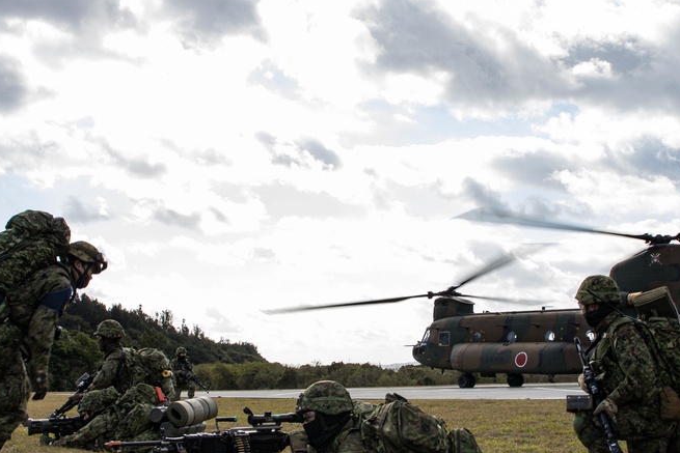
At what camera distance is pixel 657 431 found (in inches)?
266

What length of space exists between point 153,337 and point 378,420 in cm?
4536

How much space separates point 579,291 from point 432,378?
3490 cm

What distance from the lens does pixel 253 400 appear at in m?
26.9

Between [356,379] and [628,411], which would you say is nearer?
[628,411]

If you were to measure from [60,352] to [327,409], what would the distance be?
160 feet

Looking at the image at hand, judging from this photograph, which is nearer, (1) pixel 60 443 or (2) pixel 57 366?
(1) pixel 60 443

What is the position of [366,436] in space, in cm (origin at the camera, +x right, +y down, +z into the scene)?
(22, 175, 599)

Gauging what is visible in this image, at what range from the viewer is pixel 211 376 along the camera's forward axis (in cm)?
4484

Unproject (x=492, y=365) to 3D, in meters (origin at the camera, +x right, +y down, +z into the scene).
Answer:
(5.72, 5.23, 27.16)

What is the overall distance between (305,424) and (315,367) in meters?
39.1

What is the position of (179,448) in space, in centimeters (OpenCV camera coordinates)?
(-129, 178, 579)

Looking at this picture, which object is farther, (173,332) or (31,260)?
(173,332)

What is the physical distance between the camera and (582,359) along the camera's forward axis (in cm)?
739

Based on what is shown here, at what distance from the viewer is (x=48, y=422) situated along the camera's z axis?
10.0 metres

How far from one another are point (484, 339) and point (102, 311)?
55.6m

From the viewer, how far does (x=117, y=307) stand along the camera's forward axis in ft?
252

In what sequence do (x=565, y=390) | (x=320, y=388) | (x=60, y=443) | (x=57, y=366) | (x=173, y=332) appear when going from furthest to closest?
(x=173, y=332) > (x=57, y=366) > (x=565, y=390) > (x=60, y=443) > (x=320, y=388)

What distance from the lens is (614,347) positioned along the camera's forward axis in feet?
22.6

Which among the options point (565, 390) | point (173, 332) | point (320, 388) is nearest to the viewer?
point (320, 388)

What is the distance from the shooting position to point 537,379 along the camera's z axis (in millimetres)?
39091

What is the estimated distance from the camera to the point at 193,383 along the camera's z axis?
18912 millimetres

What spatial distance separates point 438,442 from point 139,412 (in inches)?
201
